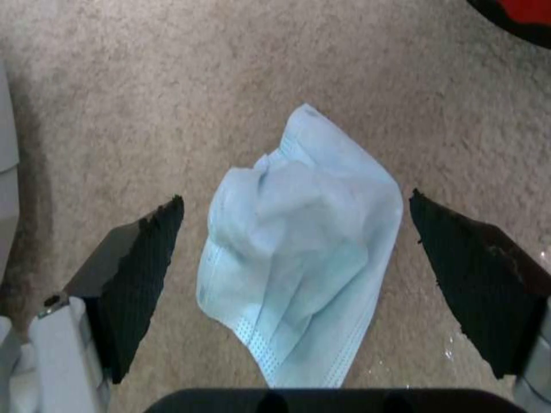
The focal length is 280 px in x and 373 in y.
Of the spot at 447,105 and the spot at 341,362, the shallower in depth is the spot at 341,362.
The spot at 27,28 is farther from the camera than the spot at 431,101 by 107 mm.
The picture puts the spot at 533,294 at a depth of 69 mm.
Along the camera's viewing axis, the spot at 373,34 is 195 mm out.
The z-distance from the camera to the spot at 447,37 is 183 mm.
